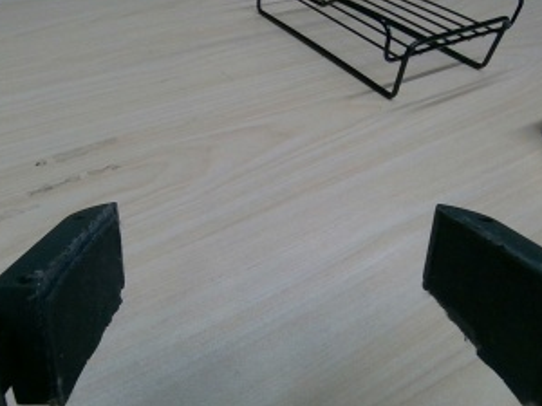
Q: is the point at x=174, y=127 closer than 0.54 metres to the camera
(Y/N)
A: Y.
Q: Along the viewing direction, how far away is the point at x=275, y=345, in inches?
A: 6.5 inches.
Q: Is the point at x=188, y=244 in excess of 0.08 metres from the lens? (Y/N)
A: Y.
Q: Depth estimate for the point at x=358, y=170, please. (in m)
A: 0.245 metres.
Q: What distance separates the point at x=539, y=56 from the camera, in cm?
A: 37.0 centimetres.
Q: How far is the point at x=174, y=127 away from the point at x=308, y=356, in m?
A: 0.172 metres.
